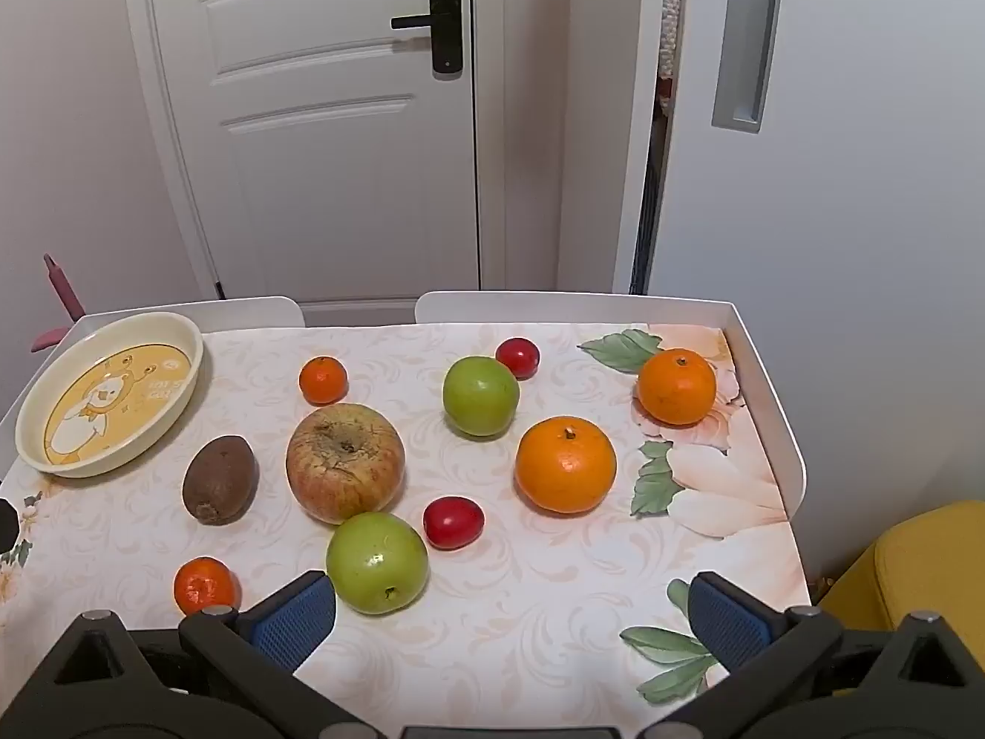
(1) To put the kiwi dead centre, is aiming the camera a bit more to the left the correct fix?
a) yes
b) no
Solution: a) yes
(2) To guide a person at the camera from the small red fruit at [453, 520] to the kiwi, do I say go right or left?
a) left
b) right
Solution: a) left
